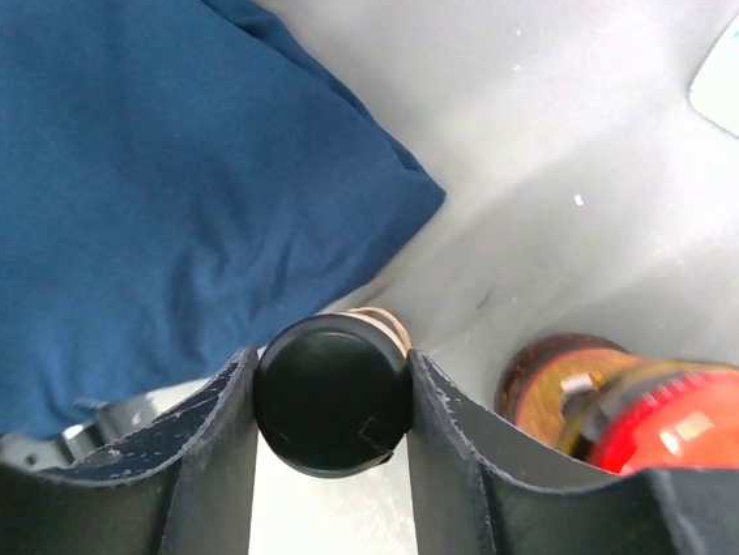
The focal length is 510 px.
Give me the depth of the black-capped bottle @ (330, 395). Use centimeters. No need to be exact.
13 cm
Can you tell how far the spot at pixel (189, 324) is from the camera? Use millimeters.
216 mm
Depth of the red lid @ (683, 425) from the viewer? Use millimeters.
103 mm
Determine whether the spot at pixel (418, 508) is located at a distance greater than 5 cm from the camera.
Yes
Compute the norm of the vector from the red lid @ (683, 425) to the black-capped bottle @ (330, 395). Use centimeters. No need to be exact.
8 cm
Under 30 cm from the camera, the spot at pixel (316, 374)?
Yes
